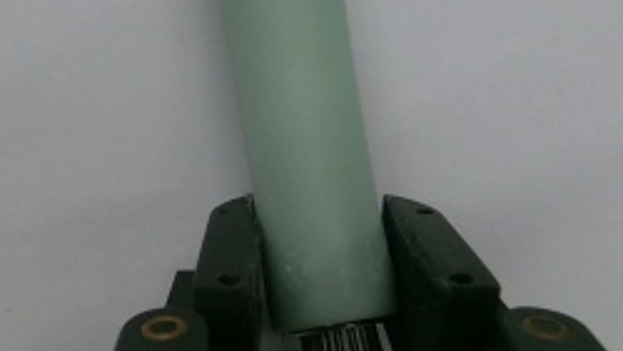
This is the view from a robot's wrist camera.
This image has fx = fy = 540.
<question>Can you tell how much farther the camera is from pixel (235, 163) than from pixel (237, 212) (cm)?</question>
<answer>2 cm</answer>
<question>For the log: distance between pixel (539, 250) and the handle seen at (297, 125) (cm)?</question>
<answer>6 cm</answer>
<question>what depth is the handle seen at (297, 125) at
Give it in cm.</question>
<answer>9 cm</answer>
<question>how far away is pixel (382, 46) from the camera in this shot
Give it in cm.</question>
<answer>12 cm</answer>
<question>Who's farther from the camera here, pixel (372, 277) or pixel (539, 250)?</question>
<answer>pixel (539, 250)</answer>
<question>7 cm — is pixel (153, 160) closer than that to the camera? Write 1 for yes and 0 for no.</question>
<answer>0</answer>
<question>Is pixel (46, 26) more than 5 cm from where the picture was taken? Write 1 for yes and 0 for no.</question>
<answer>1</answer>
